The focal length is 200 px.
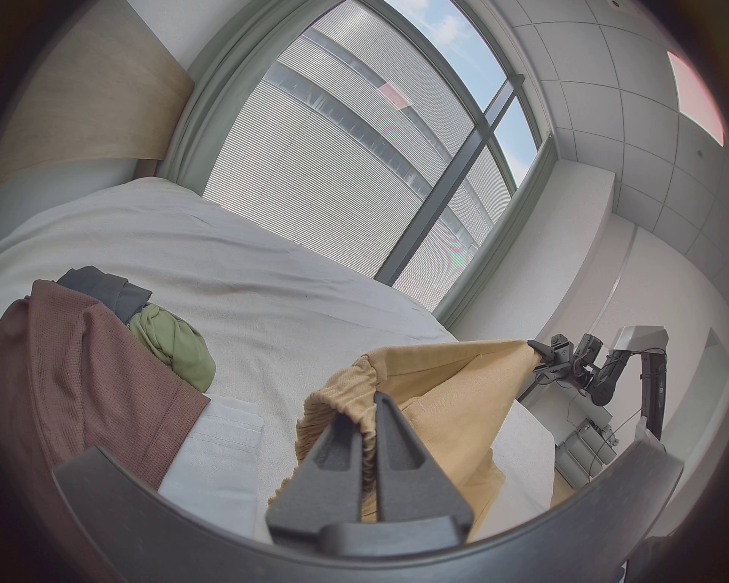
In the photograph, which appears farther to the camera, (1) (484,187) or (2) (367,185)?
(1) (484,187)

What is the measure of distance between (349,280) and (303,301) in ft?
1.61

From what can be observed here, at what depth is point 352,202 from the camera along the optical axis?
1.21 m

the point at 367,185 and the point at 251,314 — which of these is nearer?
the point at 251,314

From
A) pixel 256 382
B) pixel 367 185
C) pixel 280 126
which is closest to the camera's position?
pixel 256 382

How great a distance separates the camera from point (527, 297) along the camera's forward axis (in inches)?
64.24

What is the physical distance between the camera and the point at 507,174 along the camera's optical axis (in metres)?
1.60

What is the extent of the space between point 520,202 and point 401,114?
4.940 feet

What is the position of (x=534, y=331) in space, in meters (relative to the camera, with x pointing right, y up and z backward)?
(1.650, -0.385, -1.520)

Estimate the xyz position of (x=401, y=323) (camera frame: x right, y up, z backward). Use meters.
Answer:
(0.165, -0.141, -0.866)

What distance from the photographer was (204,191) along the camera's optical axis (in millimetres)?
746

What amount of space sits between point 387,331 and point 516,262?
1.95m

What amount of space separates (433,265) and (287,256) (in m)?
1.31

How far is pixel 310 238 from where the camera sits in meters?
1.20

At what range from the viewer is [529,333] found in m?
1.55

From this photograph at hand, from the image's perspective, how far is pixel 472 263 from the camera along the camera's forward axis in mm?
1766

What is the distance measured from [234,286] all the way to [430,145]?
1546 millimetres

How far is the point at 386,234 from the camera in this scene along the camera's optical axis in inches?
57.12

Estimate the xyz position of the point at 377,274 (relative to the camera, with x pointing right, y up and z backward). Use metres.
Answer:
(0.104, 0.138, -1.602)

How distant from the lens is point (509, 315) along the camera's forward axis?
1710 mm

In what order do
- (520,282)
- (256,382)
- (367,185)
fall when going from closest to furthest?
1. (256,382)
2. (367,185)
3. (520,282)

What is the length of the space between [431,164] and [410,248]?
675 mm

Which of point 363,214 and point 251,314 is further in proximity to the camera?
point 363,214
